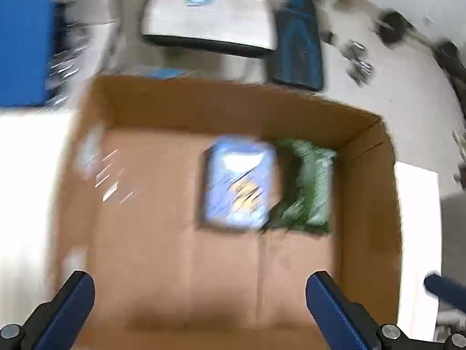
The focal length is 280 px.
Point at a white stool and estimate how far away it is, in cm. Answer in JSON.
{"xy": [211, 19], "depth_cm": 74.9}
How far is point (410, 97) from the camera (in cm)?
134.0
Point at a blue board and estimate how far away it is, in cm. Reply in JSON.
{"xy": [6, 35], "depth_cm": 49.6}
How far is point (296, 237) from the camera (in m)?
0.33
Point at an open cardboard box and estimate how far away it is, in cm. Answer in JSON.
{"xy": [152, 249], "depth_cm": 30.3}
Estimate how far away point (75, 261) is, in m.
0.24
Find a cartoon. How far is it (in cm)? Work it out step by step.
Location: (238, 184)
Opposite edges: (231, 230), (244, 138)
Span in pixels = √((244 − 231)² + (230 − 138)²) = 93 px
Physical span ≈ 10.6 cm
Depth = focal length × physical span / span in pixels = 280 × 10.6 / 93 = 31.9 cm
